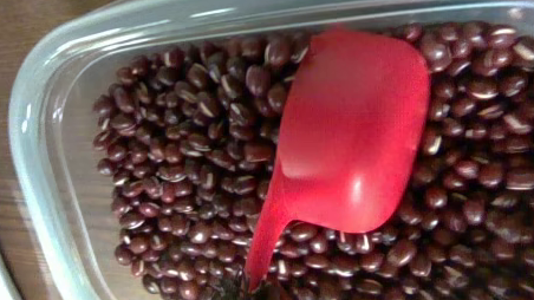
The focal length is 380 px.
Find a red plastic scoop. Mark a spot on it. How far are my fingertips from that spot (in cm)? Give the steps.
Where the fingertips would meet: at (256, 299), depth ~ 9.5 cm
Red plastic scoop: at (351, 129), depth ~ 9.6 cm
Ahead = object depth - fingertip depth = 9.6 - 9.5 = 0.1 cm
Right of the fingertips ~ 2.4 cm
Down from the fingertips ~ -4.2 cm
Distance = sqrt(ahead**2 + right**2 + down**2) = sqrt(0.1**2 + 2.4**2 + (-4.2)**2) = 4.8 cm
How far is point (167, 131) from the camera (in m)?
0.120
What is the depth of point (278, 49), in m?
0.103
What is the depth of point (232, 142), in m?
0.115
